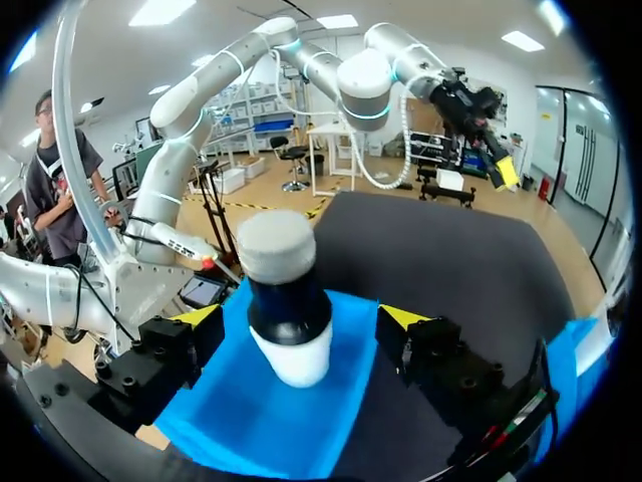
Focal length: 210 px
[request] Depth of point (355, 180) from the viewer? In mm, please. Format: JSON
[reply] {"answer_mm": 2666}
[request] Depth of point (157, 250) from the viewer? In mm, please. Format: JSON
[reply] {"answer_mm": 378}
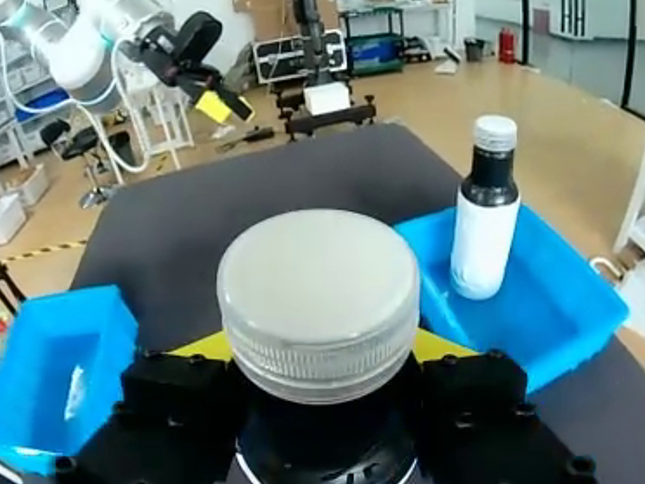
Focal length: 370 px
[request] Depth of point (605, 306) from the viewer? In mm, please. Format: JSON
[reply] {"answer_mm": 279}
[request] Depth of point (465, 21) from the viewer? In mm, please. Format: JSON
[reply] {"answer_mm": 4001}
